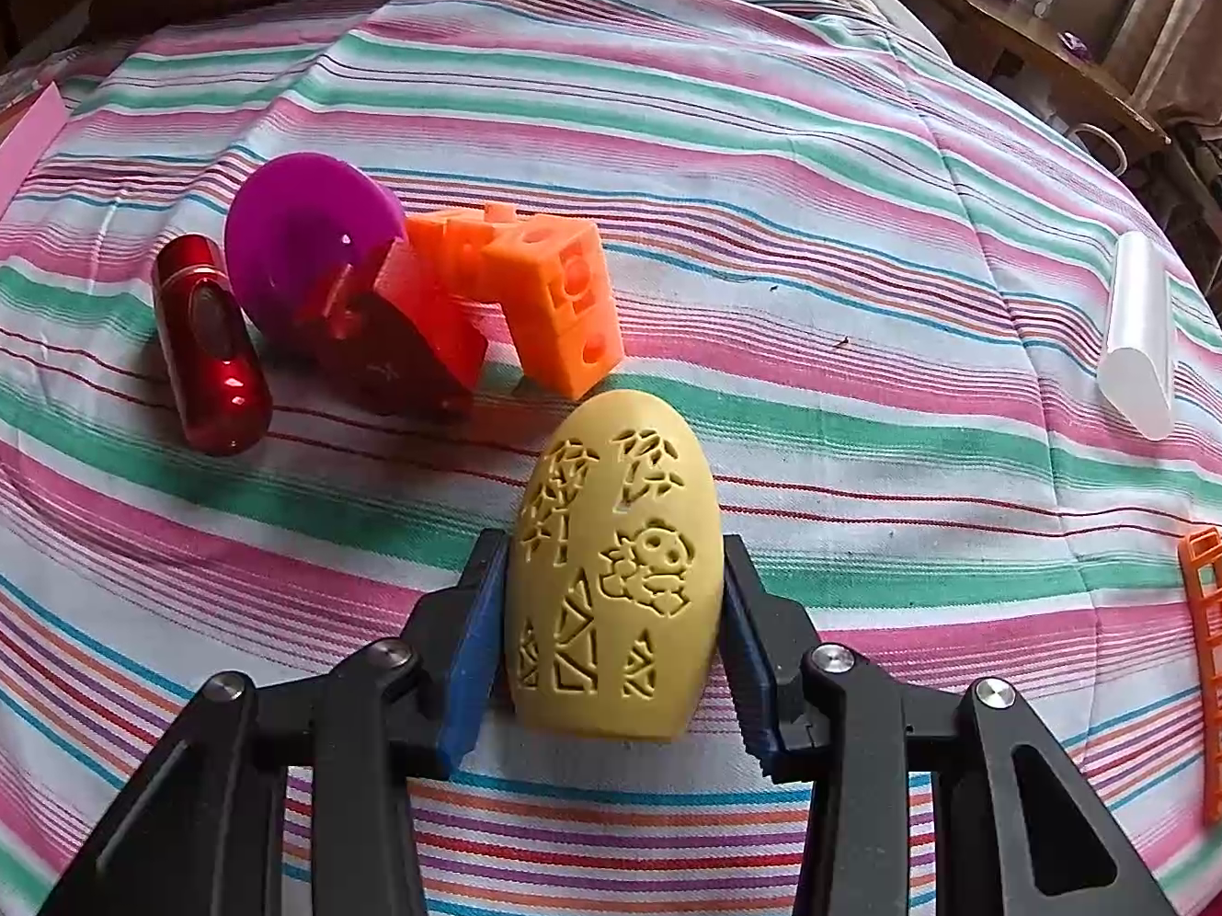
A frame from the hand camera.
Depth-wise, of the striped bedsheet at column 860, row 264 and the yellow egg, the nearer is the yellow egg.
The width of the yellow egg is 4.0 cm.
